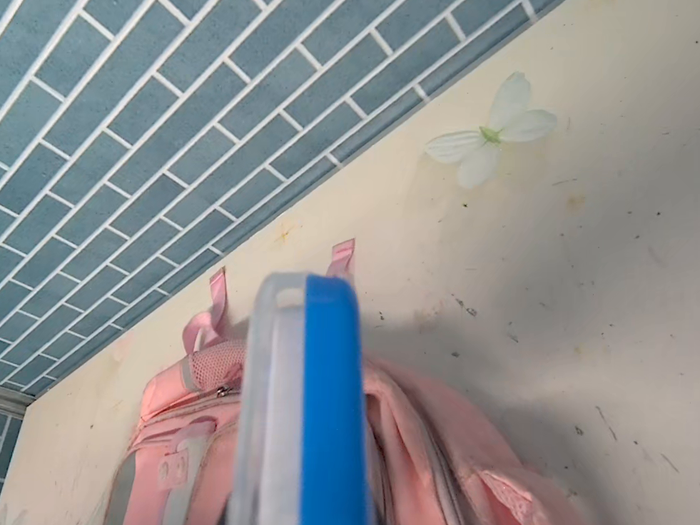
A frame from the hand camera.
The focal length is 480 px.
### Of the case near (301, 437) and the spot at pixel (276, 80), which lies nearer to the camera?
the case near (301, 437)

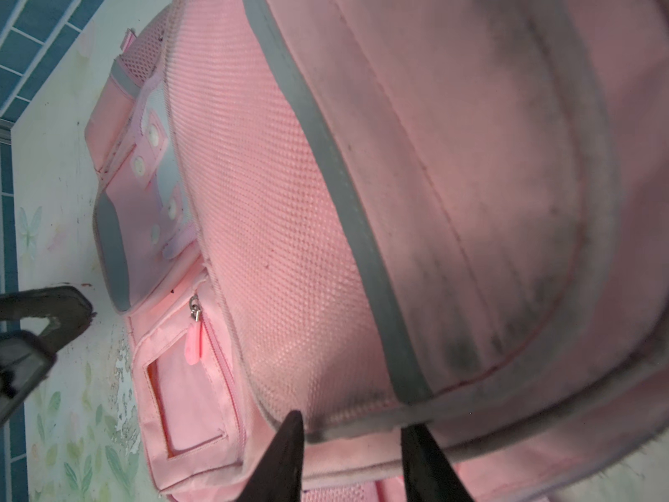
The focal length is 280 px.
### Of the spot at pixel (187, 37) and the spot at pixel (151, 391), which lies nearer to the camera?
the spot at pixel (187, 37)

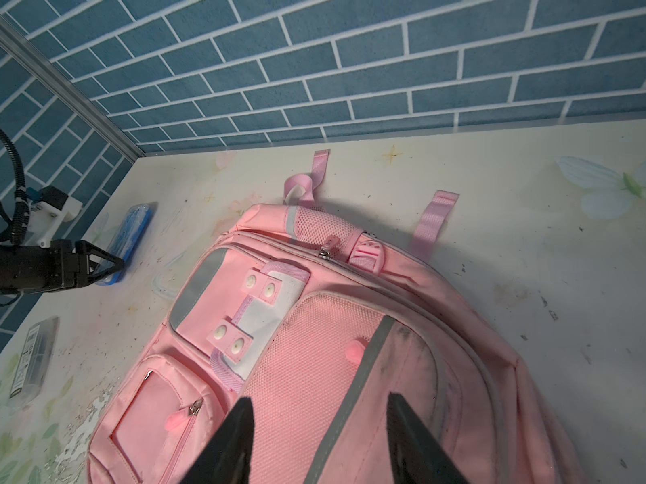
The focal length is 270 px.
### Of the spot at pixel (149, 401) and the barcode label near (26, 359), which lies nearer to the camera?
the spot at pixel (149, 401)

